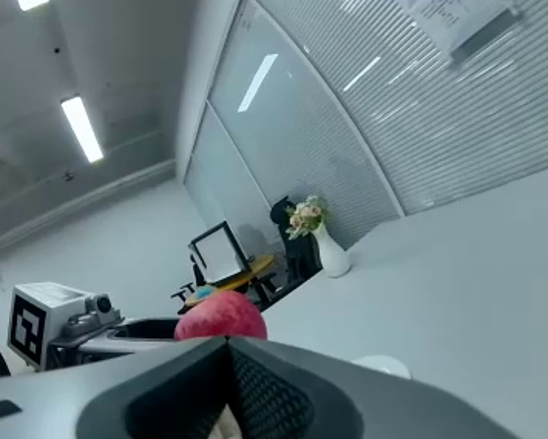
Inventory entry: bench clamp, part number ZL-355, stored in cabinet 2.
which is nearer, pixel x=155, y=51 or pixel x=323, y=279 pixel x=323, y=279
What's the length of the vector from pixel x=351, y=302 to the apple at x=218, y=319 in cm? 58.8
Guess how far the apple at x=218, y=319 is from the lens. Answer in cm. 15.8
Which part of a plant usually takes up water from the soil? The roots usually take up water from the soil.
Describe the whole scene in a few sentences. The view is tilted and shows a white tabletop in a room with pale walls, partition panels and bright ceiling lights. A dark gripper is at the bottom edge, with a red rounded object just beyond it. Farther back are a white vase of flowers, a dark-framed panel and a box with a black-and-white square pattern.
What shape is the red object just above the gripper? Rounded, like a ball
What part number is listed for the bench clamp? ZL-355
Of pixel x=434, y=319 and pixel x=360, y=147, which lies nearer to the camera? pixel x=434, y=319
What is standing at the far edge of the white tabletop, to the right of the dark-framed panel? It is a white vase holding flowers.
